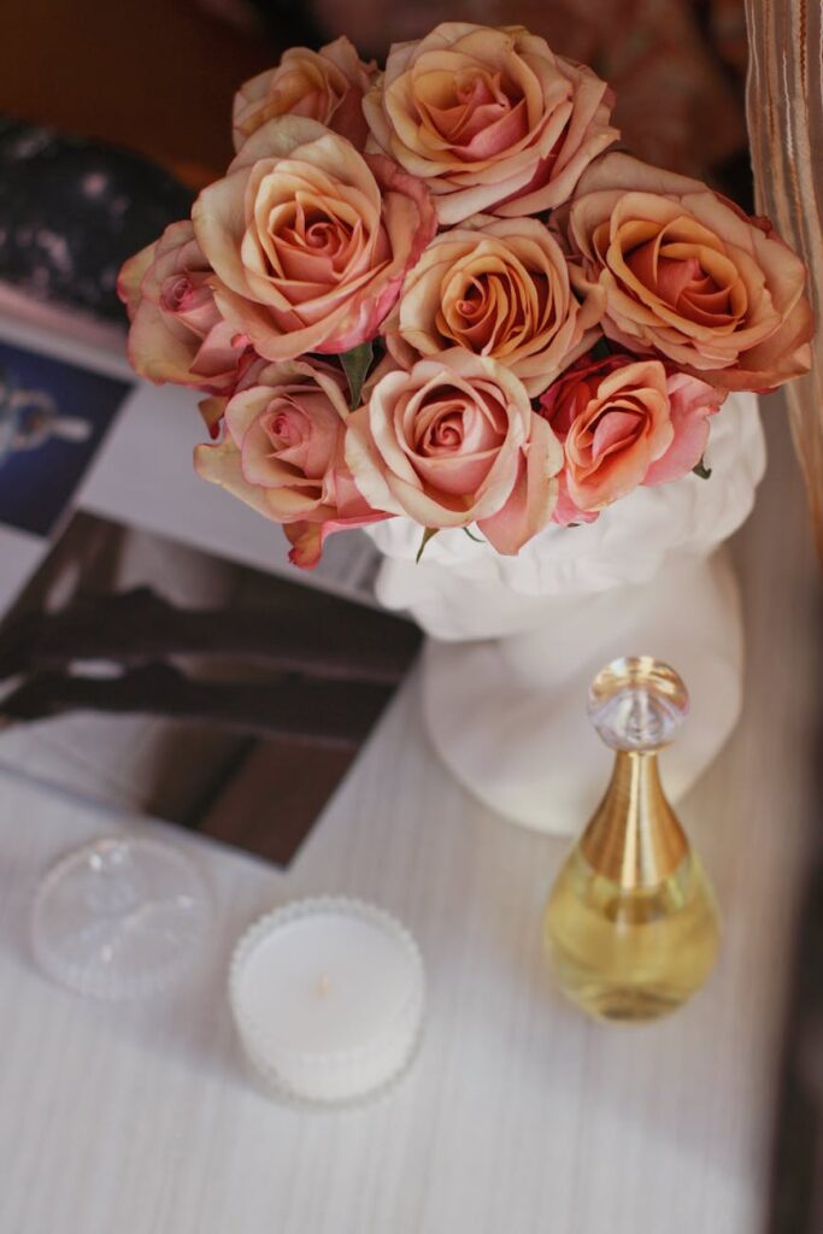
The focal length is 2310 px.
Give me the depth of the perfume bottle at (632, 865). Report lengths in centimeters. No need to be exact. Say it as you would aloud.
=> Eighty-six centimetres.
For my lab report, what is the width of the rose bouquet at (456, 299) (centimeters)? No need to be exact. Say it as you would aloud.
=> Twenty-two centimetres.
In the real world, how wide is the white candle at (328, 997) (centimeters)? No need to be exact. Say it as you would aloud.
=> Seven centimetres.
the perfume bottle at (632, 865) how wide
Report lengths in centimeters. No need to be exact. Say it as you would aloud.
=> Five centimetres.
